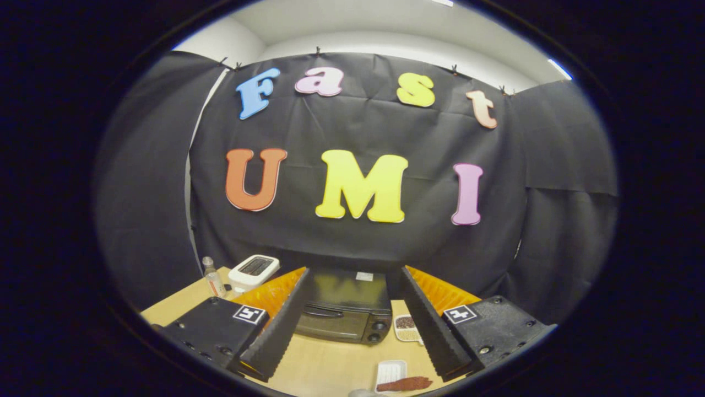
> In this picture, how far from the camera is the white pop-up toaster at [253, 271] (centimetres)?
~46.6 cm
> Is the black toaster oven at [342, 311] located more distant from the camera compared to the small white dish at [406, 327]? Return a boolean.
False
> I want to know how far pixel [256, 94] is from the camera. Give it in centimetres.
~62.1 cm
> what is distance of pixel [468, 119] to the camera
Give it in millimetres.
~653 mm
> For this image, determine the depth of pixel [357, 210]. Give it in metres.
~0.688 m
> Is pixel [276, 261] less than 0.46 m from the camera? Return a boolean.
False
